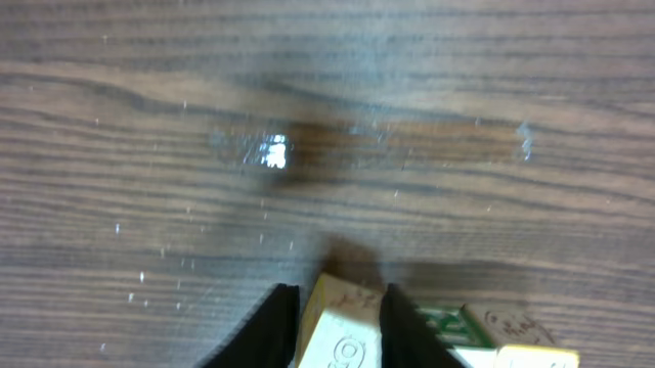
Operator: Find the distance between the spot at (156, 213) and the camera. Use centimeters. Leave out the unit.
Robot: 13.6
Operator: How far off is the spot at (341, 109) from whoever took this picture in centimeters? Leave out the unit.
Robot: 13.1
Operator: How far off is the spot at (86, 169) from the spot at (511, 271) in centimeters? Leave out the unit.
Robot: 18.4
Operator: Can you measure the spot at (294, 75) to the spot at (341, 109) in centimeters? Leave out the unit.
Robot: 2.3
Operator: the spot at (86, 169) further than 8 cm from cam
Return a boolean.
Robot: True
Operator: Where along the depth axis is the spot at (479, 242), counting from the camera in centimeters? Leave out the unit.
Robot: 14.4
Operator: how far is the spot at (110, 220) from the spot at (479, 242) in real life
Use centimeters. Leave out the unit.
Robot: 15.6
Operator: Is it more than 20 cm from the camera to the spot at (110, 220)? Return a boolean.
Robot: False
